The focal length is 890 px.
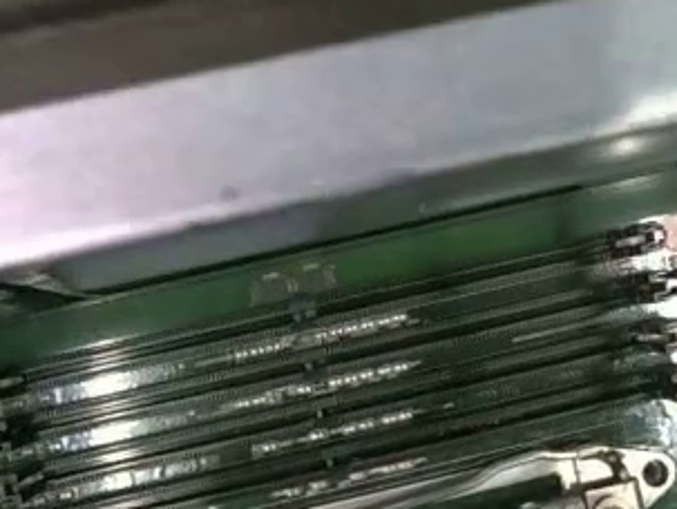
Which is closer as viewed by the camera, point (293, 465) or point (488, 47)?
point (488, 47)

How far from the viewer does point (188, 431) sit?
18.7 centimetres

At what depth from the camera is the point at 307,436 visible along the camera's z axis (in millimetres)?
187

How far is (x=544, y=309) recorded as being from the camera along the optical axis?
7.41 inches

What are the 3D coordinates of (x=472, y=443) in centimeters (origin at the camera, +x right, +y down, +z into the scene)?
(2.9, 4.0, 18.7)

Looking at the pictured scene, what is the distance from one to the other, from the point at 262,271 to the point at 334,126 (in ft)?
0.49

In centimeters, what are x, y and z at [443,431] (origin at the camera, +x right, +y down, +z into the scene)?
(2.3, 3.8, 18.7)

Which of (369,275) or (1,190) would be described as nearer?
(1,190)

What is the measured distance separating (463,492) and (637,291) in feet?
0.19

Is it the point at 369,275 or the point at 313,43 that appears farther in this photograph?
the point at 369,275

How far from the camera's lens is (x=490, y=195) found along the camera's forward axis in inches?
7.30

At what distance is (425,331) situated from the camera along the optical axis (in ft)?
0.62

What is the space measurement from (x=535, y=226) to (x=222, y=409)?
0.08 metres

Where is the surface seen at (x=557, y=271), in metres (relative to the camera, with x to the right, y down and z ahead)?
(0.047, 0.004, 0.188)

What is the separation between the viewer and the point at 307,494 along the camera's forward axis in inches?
7.36

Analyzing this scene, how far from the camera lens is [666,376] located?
0.18m

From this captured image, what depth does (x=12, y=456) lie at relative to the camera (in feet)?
0.59

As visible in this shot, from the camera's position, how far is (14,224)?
39 mm

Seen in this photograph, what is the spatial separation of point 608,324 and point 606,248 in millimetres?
16

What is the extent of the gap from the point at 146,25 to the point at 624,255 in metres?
0.16
